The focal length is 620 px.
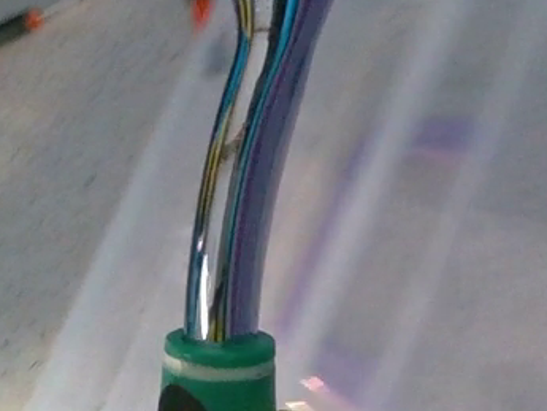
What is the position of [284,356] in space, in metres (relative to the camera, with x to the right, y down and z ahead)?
(0.005, 0.067, 0.278)

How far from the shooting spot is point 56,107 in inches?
14.62

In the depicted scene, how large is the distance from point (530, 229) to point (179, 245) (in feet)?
0.522

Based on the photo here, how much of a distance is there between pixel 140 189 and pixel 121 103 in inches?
2.27

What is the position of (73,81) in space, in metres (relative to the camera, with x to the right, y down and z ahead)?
(-0.123, -0.076, 0.373)

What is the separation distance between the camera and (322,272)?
28.5 cm

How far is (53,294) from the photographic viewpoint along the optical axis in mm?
329

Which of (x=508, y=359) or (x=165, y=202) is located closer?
(x=508, y=359)

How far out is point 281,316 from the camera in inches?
11.20

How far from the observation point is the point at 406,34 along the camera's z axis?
1.015ft

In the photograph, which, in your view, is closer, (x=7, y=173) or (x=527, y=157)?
(x=527, y=157)

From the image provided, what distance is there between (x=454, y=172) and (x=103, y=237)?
0.589ft

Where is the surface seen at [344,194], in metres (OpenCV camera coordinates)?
(0.032, -0.005, 0.293)

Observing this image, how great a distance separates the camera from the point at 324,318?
0.278 meters

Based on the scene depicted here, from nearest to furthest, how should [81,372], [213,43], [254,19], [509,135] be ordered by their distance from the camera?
1. [254,19]
2. [509,135]
3. [81,372]
4. [213,43]

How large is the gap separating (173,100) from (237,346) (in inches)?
10.94

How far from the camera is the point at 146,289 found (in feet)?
1.023

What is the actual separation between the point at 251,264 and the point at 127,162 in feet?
0.891

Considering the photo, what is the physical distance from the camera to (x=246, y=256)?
0.266 feet

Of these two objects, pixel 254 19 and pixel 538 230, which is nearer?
pixel 254 19

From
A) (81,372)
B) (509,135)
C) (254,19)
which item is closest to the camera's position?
(254,19)

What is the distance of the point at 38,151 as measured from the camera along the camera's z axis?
0.365 meters

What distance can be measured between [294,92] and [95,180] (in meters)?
0.283
